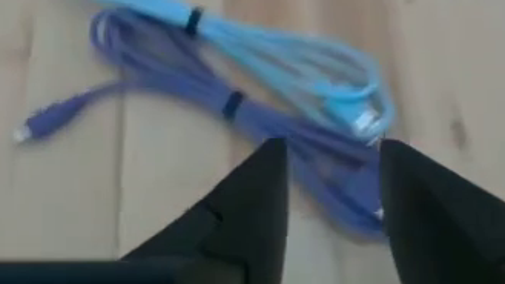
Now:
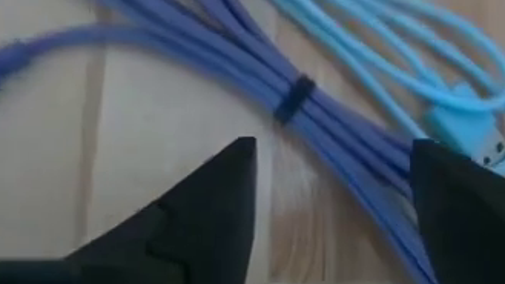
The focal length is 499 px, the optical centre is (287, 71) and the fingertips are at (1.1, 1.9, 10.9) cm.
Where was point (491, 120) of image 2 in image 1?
[368, 102]
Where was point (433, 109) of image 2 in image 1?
[327, 102]
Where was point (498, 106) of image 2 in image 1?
[368, 93]
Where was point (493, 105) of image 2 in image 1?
[365, 92]
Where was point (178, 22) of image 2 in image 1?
[167, 73]
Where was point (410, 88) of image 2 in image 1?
[311, 92]
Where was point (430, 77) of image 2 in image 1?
[323, 83]
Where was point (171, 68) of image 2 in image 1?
[163, 100]
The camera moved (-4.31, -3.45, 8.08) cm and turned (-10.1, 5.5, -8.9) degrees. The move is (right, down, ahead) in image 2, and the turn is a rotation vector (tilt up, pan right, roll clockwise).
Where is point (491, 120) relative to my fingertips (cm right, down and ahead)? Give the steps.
In image 1: (368, 102)
Lens distortion: small
Without the rotation = (368, 102) rotated by (10.1, -5.5, 8.9) degrees = (321, 23)
Parallax in x = 321 - 491 = -170 px
Pixels from centre = 321 - 287 = 34 px
Depth = (focal length * move right - pixels from centre * move ahead) / parallax = (499 * (-4.31) - 34 * 8.08) / (-170) = (-2150.69 - 274.72) / (-170) = -2425.41 / (-170) = 14.3 cm
Right of the camera = (x - centre x) * depth / focal length = (491 - 287) * 14.3 / 499 = 5.8 cm
Down from the camera = (y - centre y) * depth / focal length = (120 - 71) * 14.3 / 499 = 1.4 cm
From the fingertips = (right, down, depth) - fingertips = (5.8, 1.4, 14.3) - (1.1, 1.9, 10.9) = (4.7, -0.5, 3.4) cm
If I closed now, would that point be between the fingertips? no
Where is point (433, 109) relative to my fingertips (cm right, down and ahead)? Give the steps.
In image 1: (327, 102)
Lens distortion: small
Without the rotation = (327, 102) rotated by (10.1, -5.5, 8.9) degrees = (281, 16)
Parallax in x = 281 - 433 = -152 px
Pixels from centre = 281 - 287 = -6 px
Depth = (focal length * move right - pixels from centre * move ahead) / parallax = (499 * (-4.31) - (-6) * 8.08) / (-152) = (-2150.69 - (-48.48)) / (-152) = -2102.21 / (-152) = 13.8 cm
Right of the camera = (x - centre x) * depth / focal length = (433 - 287) * 13.8 / 499 = 4.0 cm
Down from the camera = (y - centre y) * depth / focal length = (109 - 71) * 13.8 / 499 = 1.1 cm
From the fingertips = (right, down, depth) - fingertips = (4.0, 1.1, 13.8) - (1.1, 1.9, 10.9) = (2.9, -0.8, 2.9) cm
If I closed now, would that point be between the fingertips? no
